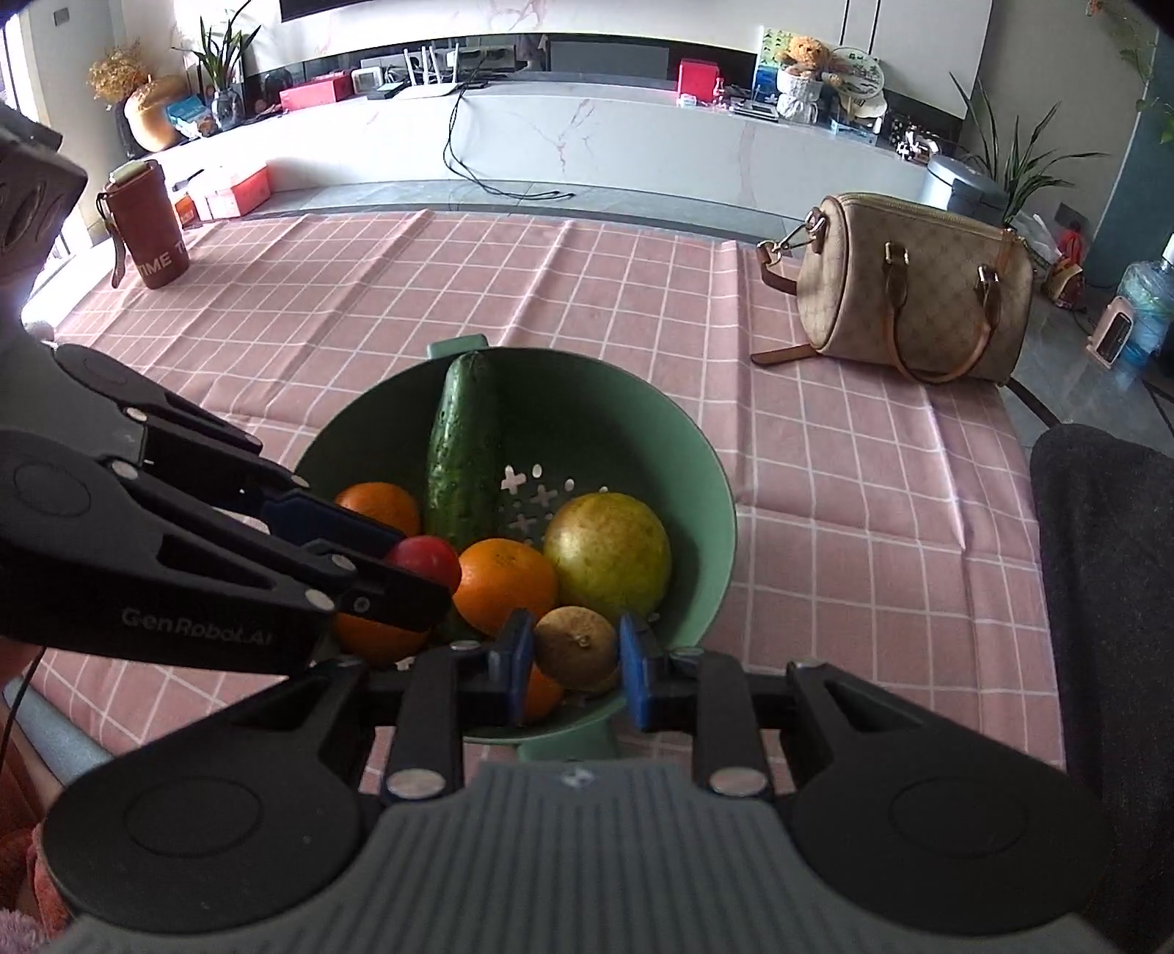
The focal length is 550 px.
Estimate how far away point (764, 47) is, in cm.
120.0
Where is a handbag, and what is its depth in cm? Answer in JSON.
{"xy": [910, 287], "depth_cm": 33.8}
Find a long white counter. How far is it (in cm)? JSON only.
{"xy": [588, 133], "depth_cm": 137.4}
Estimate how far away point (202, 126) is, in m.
1.40
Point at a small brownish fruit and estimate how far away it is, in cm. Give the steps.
Position in the image: (577, 646)
Edge pixels: (576, 606), (576, 693)
Apparent span = 693 - 606 = 87 px
Real span ≈ 2.3 cm
Depth = focal length × real span / apparent span = 550 × 2.3 / 87 = 14.5 cm
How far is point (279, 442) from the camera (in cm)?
33.9
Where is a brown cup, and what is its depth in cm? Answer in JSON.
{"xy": [147, 228], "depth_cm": 43.5}
